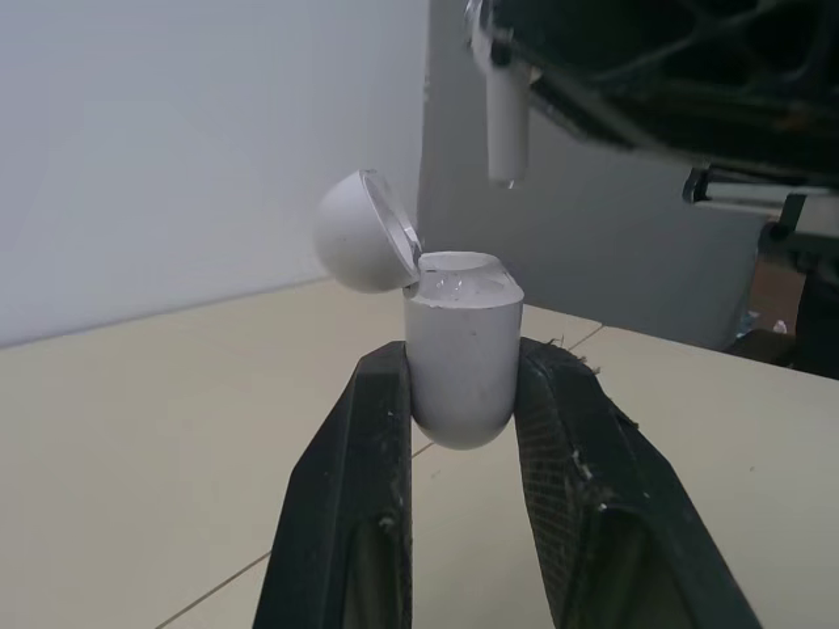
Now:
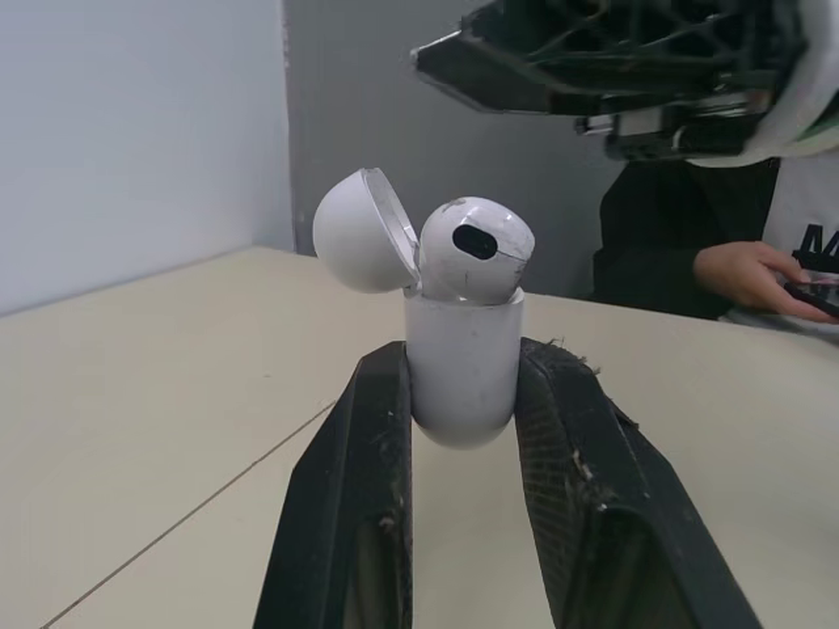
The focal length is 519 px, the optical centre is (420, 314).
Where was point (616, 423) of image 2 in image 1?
on the gripper
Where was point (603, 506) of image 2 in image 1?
on the gripper
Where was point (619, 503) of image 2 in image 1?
on the gripper
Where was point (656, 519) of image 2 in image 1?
on the gripper
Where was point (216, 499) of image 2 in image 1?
hidden
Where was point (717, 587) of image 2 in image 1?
on the gripper
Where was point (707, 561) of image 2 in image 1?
on the gripper
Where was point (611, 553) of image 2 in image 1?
on the gripper
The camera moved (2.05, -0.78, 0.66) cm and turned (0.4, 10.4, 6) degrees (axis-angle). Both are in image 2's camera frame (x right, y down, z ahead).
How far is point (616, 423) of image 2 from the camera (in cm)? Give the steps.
In image 1: it moves with the camera, so can't triangulate
Depth by eye ≈ 6.8 cm
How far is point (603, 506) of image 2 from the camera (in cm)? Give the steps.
In image 1: it moves with the camera, so can't triangulate
Depth by eye ≈ 5.8 cm
